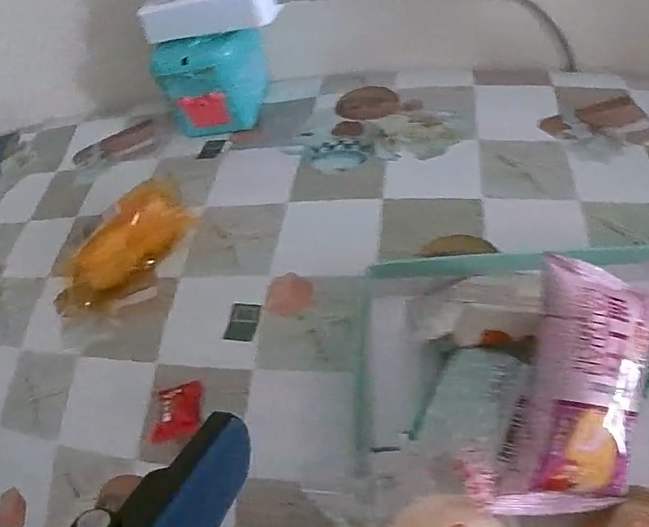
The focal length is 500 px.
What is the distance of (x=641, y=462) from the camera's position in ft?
0.640

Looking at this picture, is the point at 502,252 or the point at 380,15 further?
the point at 380,15

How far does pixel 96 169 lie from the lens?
0.429 meters

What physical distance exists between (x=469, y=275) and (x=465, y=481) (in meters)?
0.126

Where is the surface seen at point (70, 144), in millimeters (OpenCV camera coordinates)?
(-272, -119, 464)

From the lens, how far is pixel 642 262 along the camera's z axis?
0.798 feet

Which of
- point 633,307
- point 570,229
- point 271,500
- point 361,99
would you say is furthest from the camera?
point 361,99

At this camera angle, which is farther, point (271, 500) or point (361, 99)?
point (361, 99)

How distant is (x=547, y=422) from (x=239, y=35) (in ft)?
1.100

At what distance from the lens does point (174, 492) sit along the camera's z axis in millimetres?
80

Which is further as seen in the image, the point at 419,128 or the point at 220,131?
the point at 220,131

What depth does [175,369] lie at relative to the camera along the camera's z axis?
0.289 m

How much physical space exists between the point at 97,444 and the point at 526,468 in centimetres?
24.3

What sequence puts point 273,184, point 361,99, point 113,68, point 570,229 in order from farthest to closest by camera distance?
point 113,68 → point 361,99 → point 273,184 → point 570,229

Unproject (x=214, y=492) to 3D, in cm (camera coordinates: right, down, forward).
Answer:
(-2.4, 4.5, 9.2)

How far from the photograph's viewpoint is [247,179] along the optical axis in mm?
373

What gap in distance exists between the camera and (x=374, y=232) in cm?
31.8

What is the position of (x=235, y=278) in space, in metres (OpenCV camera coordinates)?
(-0.058, 0.009, 0.319)

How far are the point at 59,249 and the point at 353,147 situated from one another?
0.257m

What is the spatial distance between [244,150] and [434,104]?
157mm

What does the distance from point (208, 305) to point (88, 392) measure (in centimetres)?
10.1

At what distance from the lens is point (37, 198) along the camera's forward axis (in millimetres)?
428

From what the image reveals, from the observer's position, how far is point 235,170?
1.253 feet
